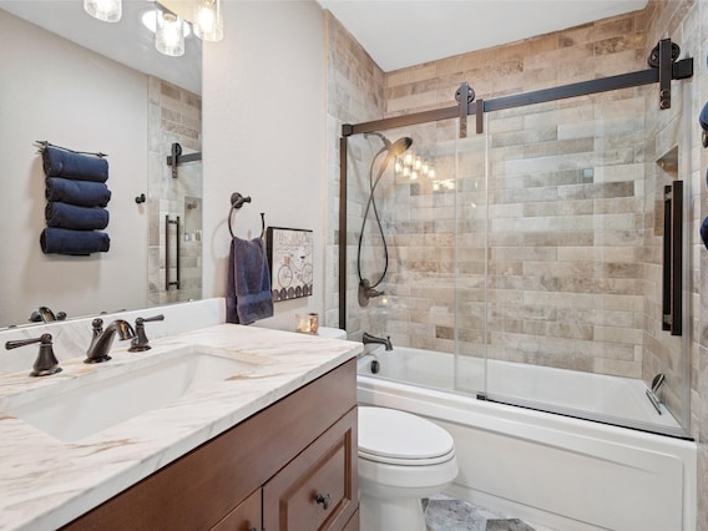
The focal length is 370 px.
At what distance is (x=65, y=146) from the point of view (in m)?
0.96

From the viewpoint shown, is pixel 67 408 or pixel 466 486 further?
pixel 466 486

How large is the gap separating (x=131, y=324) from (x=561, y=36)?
294 centimetres

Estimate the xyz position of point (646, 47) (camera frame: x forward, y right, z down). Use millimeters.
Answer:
(2235, 1698, -1268)

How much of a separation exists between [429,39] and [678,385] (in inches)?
93.7

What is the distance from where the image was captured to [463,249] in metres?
2.58

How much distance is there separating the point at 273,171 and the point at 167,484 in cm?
150

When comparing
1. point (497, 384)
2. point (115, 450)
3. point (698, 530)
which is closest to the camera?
point (115, 450)

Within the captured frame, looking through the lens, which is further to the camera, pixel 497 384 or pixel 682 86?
pixel 497 384

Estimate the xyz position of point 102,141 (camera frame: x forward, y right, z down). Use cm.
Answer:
(106, -75, -37)

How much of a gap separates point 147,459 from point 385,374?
208 centimetres

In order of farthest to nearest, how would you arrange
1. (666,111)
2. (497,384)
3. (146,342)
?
(497,384) > (666,111) > (146,342)

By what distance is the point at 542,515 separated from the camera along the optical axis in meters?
1.67

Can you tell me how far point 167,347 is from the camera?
1098mm

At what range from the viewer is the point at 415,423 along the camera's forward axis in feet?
5.34

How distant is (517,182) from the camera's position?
99.5 inches

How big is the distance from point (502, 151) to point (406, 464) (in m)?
2.03

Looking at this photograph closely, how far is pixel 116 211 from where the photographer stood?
1.12m

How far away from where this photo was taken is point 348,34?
2445 millimetres

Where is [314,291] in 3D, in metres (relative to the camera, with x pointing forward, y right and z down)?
(2.16, -0.24, 0.15)

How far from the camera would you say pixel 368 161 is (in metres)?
2.62

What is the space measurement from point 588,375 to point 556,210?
1051 mm

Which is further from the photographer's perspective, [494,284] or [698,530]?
[494,284]
